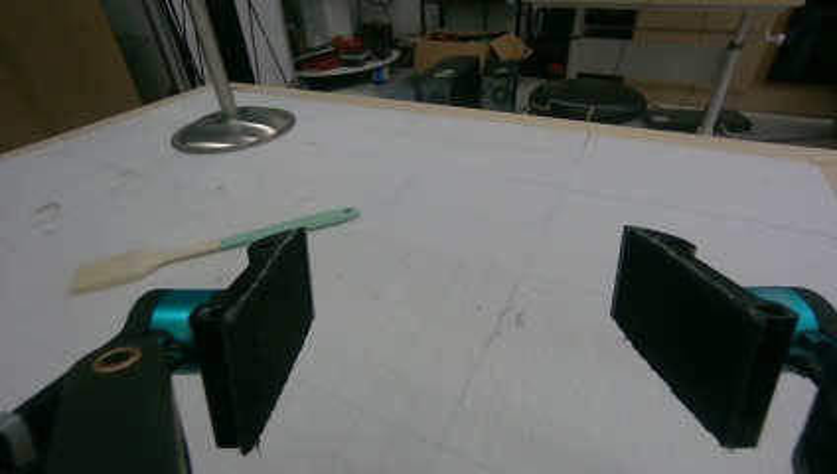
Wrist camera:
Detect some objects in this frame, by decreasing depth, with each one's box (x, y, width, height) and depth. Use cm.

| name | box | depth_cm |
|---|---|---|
| cardboard box | [415, 30, 116, 43] | 287.6 |
| black computer case | [415, 55, 67, 54] | 178.8 |
| cardboard box | [0, 0, 142, 154] | 154.9 |
| black round stool | [529, 79, 117, 45] | 117.9 |
| round metal stand | [172, 0, 124, 154] | 50.9 |
| green handled brush | [69, 207, 290, 87] | 30.8 |

